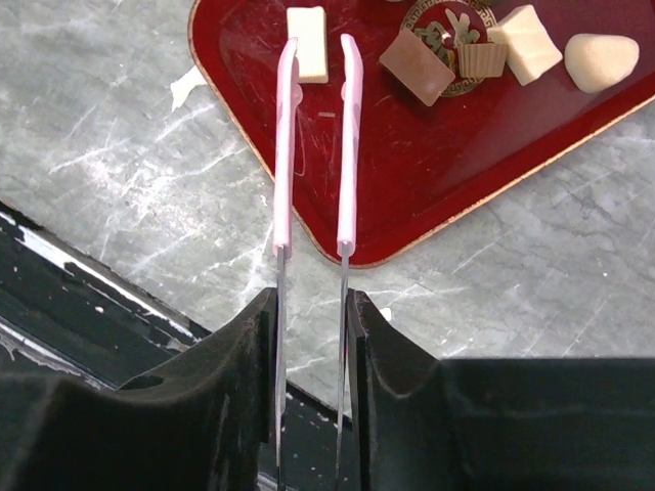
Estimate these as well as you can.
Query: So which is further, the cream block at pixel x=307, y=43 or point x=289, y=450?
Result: Point x=289, y=450
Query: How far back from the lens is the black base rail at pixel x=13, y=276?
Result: Roughly 27.0 cm
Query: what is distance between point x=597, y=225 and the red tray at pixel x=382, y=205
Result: Roughly 13.3 cm
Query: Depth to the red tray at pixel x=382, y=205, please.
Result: Roughly 26.1 cm
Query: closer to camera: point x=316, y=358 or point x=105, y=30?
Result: Point x=105, y=30
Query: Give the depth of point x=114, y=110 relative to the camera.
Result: Roughly 24.9 cm
